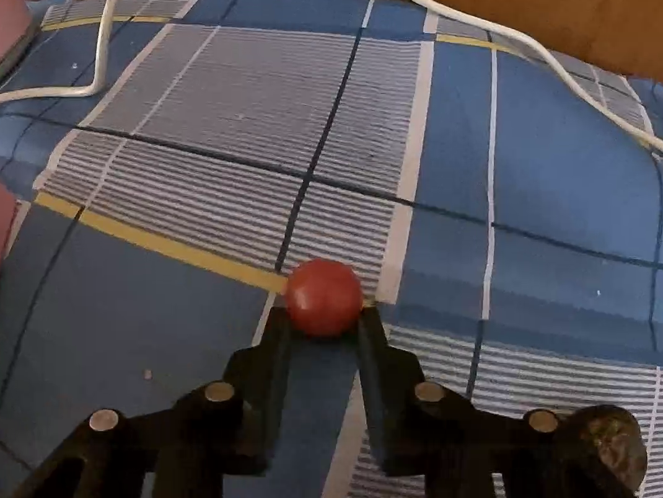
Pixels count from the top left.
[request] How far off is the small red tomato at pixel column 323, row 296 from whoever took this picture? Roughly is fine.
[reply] Maybe 11 cm.
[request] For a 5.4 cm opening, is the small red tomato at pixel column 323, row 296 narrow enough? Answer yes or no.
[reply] Yes.
